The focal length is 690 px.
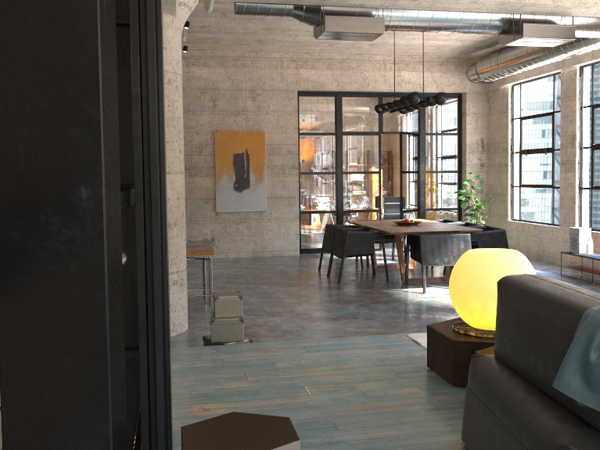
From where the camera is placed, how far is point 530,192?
40.0ft

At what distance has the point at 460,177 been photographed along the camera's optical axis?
13.9 metres

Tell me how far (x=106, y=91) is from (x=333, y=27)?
7.38 metres

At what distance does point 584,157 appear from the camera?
10.5 meters

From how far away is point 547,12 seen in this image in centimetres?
767

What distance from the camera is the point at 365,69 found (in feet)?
43.3

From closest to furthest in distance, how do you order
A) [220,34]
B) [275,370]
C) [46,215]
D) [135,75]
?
[46,215], [135,75], [275,370], [220,34]

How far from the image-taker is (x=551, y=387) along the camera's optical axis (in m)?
2.10

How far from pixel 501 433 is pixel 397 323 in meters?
4.80

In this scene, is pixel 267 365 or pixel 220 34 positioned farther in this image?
pixel 220 34

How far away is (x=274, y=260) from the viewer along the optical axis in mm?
12492

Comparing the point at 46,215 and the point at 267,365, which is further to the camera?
the point at 267,365

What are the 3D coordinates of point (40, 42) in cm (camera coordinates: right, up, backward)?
(-10, 7, -26)

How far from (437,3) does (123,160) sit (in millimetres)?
5896

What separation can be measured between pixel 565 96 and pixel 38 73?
1165 cm

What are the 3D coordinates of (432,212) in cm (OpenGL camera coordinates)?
(268, 25, -1387)

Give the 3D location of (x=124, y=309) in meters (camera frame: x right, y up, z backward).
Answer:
(-0.55, -0.26, -2.19)

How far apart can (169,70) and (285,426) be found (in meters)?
5.13

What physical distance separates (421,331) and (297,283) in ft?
10.9

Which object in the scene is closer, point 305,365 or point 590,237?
point 305,365

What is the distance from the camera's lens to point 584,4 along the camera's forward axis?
24.1ft

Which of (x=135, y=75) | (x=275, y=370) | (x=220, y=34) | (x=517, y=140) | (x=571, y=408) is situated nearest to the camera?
(x=135, y=75)

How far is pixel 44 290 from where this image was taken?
267 mm
